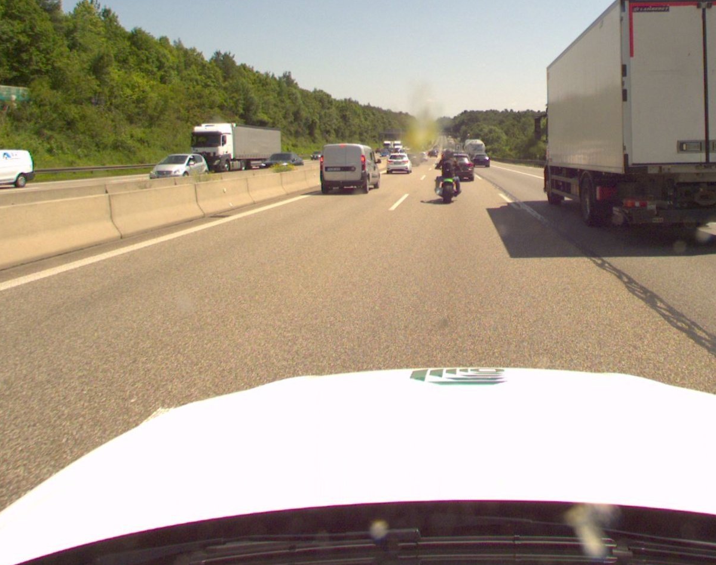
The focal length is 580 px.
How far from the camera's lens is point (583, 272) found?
7175 millimetres

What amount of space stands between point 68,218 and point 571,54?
10129mm

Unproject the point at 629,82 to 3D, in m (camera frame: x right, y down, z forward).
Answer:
(3.98, -2.80, 7.63)

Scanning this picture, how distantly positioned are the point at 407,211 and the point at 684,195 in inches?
325

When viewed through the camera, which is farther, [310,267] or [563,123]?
[563,123]

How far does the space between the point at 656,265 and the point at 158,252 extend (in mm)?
7524

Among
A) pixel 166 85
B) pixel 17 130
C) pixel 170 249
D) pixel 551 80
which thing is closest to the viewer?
pixel 170 249

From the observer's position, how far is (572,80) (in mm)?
11668

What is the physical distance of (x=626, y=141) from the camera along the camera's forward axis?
26.4ft

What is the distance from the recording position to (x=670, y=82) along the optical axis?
7535 mm

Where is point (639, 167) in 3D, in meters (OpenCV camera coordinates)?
(4.15, -1.59, 7.88)

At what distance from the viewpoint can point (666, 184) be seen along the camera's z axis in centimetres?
881

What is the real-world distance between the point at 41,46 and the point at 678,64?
6003 cm

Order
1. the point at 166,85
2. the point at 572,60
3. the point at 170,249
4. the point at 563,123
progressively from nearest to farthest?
the point at 170,249, the point at 572,60, the point at 563,123, the point at 166,85

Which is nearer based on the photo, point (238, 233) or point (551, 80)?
point (238, 233)

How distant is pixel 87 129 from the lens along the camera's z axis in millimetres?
54632

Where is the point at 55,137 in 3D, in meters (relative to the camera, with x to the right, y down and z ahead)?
(-23.96, -11.80, 49.79)

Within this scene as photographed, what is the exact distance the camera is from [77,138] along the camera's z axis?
53.7m

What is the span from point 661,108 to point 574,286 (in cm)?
342

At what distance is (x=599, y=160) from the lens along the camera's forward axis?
9693 mm

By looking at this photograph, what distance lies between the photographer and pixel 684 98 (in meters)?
7.56

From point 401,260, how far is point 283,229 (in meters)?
4.57
